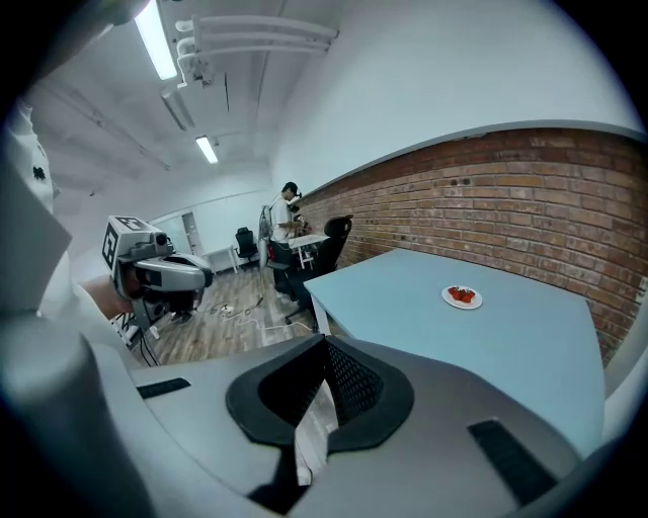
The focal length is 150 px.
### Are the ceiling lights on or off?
The ceiling lights are on.

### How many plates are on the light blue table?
One

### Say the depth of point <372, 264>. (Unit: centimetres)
90.9 cm.

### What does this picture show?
A wide-angle view of a room with a light blue table holding a white plate of red items, a brick wall, office chairs and a person standing in the background.

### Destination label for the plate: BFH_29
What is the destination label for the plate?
The destination label for the plate is BFH_29.

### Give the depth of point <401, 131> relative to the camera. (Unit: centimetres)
66.2 cm.

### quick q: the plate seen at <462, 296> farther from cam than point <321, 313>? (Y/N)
N.

